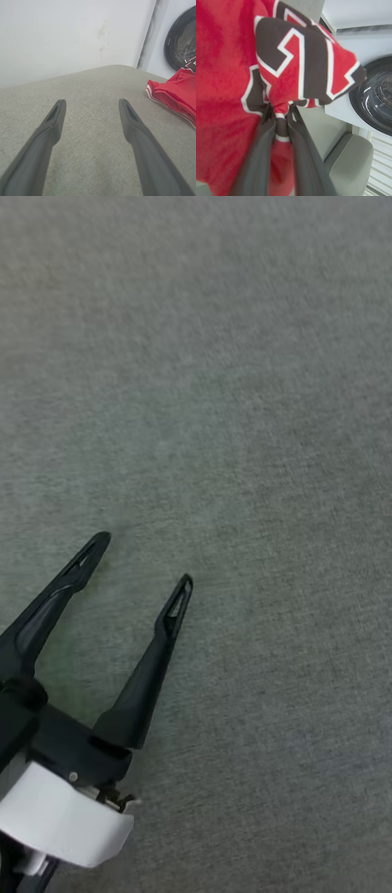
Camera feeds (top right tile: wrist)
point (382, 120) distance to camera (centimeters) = 78.9
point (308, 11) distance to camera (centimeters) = 23.1
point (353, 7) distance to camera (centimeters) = 65.9
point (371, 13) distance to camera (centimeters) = 66.3
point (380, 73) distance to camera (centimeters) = 69.4
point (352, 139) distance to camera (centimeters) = 136.1
